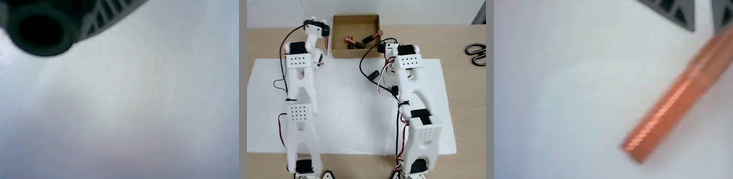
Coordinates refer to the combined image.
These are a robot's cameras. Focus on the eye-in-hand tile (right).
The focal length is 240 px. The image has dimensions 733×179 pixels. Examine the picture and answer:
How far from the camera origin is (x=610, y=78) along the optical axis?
17.8cm

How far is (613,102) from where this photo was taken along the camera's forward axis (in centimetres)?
17.9

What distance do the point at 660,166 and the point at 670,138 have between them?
0.073ft

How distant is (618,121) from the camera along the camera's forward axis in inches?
7.13

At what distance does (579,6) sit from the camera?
171 mm

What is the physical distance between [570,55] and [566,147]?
0.071 m

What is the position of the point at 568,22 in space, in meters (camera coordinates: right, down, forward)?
(-0.032, -0.049, 0.174)

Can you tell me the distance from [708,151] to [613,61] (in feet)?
0.320

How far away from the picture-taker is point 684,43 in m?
0.166

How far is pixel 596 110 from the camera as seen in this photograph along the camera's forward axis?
18.2 cm

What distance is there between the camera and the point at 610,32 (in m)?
0.172

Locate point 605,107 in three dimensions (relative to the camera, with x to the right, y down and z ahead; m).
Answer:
(-0.006, 0.013, 0.181)

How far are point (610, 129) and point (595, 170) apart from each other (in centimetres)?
3.5

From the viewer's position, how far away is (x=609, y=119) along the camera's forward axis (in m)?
0.181

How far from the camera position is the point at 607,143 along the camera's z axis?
18.4 centimetres

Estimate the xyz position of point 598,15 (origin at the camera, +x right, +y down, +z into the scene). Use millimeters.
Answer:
(-11, -53, 171)

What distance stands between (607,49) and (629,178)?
0.326 feet

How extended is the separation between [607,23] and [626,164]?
4.17 inches
